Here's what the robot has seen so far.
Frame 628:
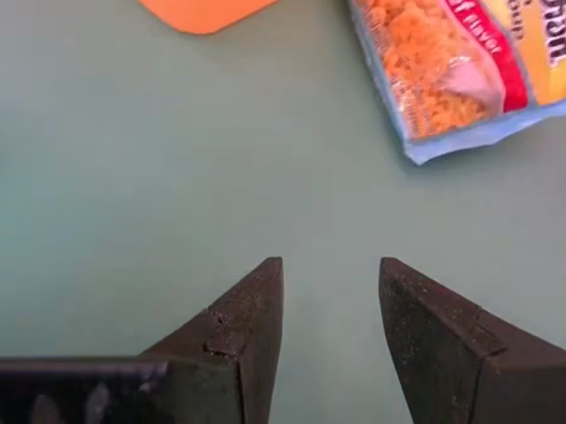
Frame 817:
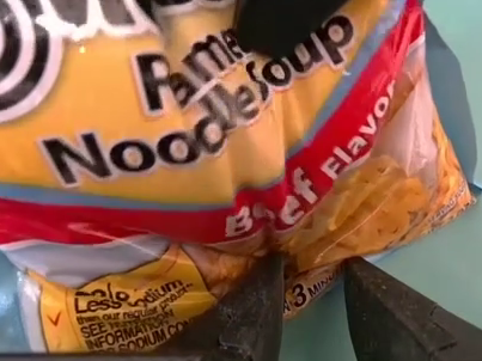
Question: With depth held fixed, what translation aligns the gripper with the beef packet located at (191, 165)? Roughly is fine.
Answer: Left by 26 mm / up by 37 mm

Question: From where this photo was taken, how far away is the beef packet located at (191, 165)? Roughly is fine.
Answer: Approximately 73 mm

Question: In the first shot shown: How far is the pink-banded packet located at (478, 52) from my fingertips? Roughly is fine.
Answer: Approximately 152 mm

